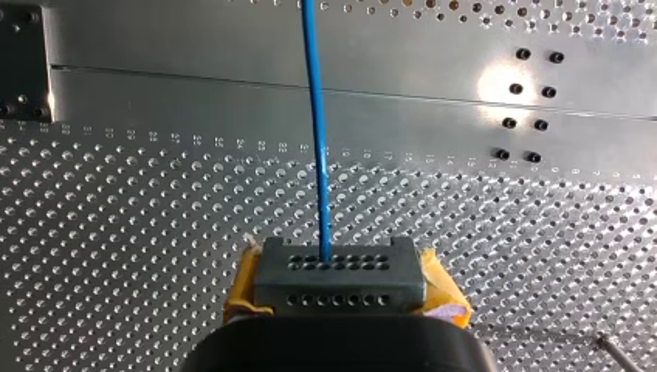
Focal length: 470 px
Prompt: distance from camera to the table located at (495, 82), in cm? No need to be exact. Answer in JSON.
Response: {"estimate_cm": 42}

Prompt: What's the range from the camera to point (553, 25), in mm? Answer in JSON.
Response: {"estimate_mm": 407}

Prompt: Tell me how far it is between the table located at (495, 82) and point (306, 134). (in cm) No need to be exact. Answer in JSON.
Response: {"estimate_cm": 18}

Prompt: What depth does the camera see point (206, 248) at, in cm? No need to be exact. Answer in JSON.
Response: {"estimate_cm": 47}

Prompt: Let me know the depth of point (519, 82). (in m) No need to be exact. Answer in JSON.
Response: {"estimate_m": 0.42}

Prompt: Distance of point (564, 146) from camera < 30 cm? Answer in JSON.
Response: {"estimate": false}

